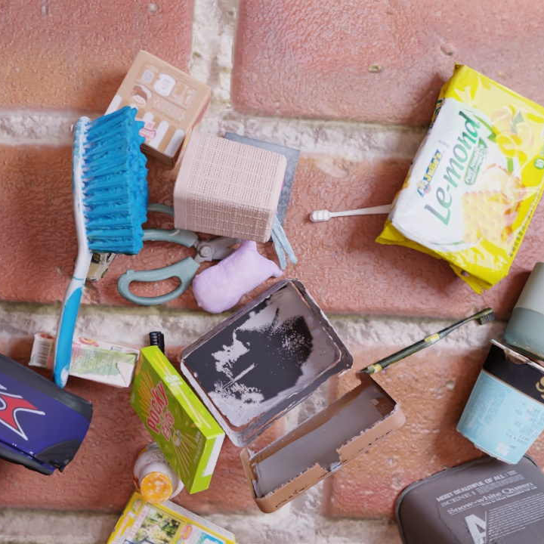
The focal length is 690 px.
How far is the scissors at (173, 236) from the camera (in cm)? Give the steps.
Edges: (171, 207), (132, 302)
Real span parallel to the image plane ≈ 12.6 cm
Span in pixels = √((171 - 132)² + (302 - 207)²) = 103 px
Depth = focal length × real span / span in pixels = 690 × 12.6 / 103 = 84.4 cm
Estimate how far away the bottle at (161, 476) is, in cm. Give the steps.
Edges: (141, 450), (174, 497)
Real span parallel to the image plane ≈ 6.7 cm
Span in pixels = √((174 - 141)² + (497 - 450)²) = 57 px
Depth = focal length × real span / span in pixels = 690 × 6.7 / 57 = 81.1 cm
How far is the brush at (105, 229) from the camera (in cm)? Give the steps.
Edges: (86, 117), (61, 387)
Real span parallel to the image plane ≈ 30.3 cm
Span in pixels = √((86 - 61)² + (387 - 117)²) = 271 px
Depth = focal length × real span / span in pixels = 690 × 30.3 / 271 = 77.1 cm
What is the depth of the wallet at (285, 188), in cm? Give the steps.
Edges: (225, 132), (284, 222)
Real span parallel to the image plane ≈ 13.3 cm
Span in pixels = √((284 - 225)² + (222 - 132)²) = 108 px
Depth = focal length × real span / span in pixels = 690 × 13.3 / 108 = 85.0 cm
